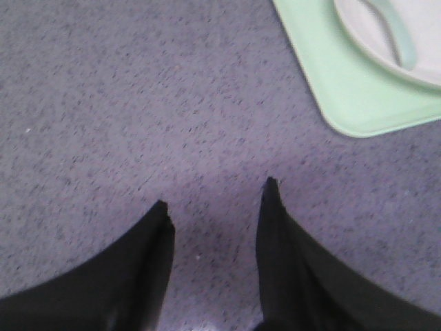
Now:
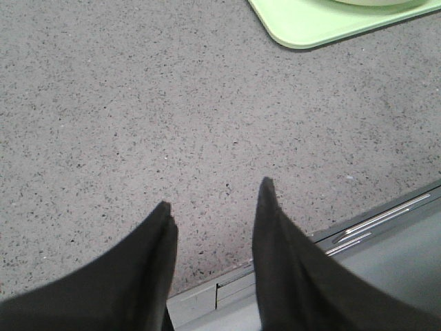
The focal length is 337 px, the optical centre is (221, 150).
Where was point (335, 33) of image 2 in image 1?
[399, 118]
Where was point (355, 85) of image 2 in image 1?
[417, 189]
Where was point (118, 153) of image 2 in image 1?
hidden
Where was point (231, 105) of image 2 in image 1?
hidden
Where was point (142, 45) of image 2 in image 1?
[183, 114]
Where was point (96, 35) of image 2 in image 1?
[136, 97]
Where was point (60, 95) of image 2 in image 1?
[95, 170]
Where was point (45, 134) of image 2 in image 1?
[77, 217]
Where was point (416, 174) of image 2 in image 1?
out of view
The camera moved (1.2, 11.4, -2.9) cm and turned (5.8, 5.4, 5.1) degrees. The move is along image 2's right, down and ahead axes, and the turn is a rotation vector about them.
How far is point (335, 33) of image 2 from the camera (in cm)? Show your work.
Same point in image 1: (399, 118)
Lens distortion: small
Without the rotation = (399, 118) rotated by (-5.8, -5.4, -5.1) degrees = (357, 139)
Parallax in y = 139 − 33 = 106 px
Pixels from centre = 139 − 150 = -11 px
Depth = (focal length × move down − pixels from centre × move ahead) / parallax = (337 × 11.4 − (-11) × (-2.9)) / 106 = (3841.8 − 31.9) / 106 = 3809.9 / 106 = 35.9 cm
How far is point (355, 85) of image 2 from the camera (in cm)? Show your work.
Same point in image 1: (417, 189)
Lens distortion: small
Without the rotation = (417, 189) rotated by (-5.8, -5.4, -5.1) degrees = (383, 206)
Parallax in y = 206 − 85 = 121 px
Pixels from centre = 206 − 150 = 56 px
Depth = (focal length × move down − pixels from centre × move ahead) / parallax = (337 × 11.4 − 56 × (-2.9)) / 121 = (3841.8 − (-162.4)) / 121 = 4004.2 / 121 = 33.1 cm
